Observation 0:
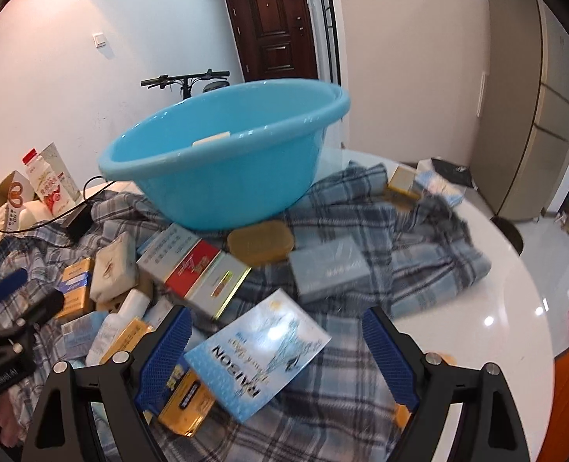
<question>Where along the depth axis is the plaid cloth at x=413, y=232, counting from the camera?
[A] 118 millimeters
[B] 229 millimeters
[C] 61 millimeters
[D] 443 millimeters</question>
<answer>[B] 229 millimeters</answer>
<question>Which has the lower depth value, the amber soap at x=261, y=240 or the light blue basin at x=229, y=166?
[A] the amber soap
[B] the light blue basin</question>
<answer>[B] the light blue basin</answer>
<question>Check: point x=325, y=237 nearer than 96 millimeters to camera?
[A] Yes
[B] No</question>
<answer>[B] No</answer>
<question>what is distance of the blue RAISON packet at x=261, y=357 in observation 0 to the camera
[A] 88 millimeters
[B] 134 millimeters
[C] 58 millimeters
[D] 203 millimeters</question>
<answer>[B] 134 millimeters</answer>
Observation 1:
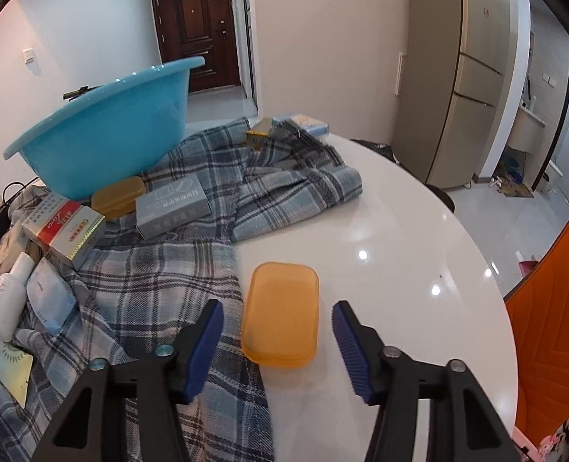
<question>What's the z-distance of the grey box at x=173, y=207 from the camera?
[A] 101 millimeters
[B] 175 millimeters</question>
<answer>[B] 175 millimeters</answer>
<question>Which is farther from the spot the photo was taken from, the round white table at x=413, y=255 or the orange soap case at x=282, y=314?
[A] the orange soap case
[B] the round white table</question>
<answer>[B] the round white table</answer>
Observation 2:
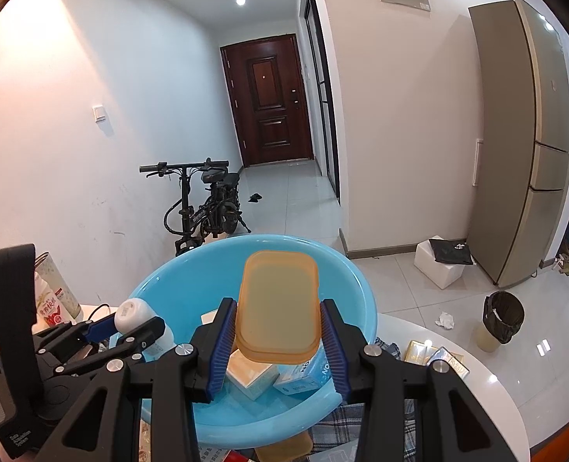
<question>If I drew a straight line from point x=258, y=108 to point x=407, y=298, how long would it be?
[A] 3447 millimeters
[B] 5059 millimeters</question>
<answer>[A] 3447 millimeters</answer>
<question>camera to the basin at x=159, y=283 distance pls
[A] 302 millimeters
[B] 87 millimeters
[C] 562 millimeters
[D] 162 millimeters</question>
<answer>[A] 302 millimeters</answer>
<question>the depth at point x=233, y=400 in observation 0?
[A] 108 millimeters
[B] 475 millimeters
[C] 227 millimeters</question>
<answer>[A] 108 millimeters</answer>
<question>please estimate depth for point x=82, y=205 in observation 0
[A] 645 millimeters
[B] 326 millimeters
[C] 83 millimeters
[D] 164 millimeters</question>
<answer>[B] 326 millimeters</answer>
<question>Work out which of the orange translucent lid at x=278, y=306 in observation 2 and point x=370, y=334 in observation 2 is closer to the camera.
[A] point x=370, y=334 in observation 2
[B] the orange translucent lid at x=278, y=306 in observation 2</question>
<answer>[B] the orange translucent lid at x=278, y=306 in observation 2</answer>
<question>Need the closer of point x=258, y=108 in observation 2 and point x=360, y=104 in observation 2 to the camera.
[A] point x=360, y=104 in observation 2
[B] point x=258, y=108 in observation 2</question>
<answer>[A] point x=360, y=104 in observation 2</answer>
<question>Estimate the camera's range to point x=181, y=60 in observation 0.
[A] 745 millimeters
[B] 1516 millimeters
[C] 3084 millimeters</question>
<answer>[B] 1516 millimeters</answer>
